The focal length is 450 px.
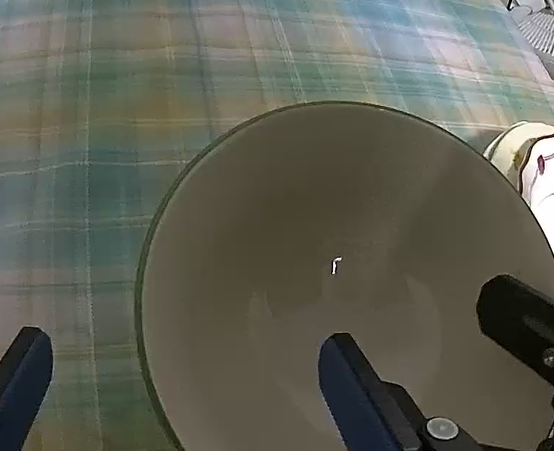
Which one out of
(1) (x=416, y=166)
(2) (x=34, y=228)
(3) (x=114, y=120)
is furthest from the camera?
(3) (x=114, y=120)

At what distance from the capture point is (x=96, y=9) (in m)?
0.254

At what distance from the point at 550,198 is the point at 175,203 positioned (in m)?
0.259

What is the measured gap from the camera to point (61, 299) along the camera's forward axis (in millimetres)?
182

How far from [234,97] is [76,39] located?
108 millimetres

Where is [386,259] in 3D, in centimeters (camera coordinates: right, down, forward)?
(3.9, 1.2, 15.4)

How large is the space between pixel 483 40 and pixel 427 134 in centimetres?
30.6

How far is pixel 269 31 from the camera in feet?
0.933

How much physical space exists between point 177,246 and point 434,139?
88 millimetres

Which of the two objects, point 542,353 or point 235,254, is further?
point 235,254

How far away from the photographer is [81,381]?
0.561ft

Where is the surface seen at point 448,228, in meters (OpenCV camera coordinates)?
(0.060, 0.001, 0.146)

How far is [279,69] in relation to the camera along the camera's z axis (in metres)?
0.271

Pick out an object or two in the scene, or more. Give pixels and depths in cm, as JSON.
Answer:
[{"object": "plaid-covered table", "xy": [70, 59], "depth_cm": 23.3}]

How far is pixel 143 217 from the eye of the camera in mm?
208

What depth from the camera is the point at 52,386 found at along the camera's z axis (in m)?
0.166

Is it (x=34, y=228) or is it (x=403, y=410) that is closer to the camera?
(x=403, y=410)

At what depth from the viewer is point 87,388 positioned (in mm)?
171
